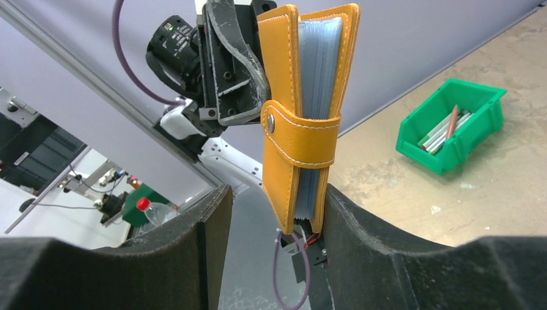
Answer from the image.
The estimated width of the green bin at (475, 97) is 13 centimetres.
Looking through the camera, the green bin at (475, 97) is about 54 centimetres away.
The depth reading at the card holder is 11 centimetres.
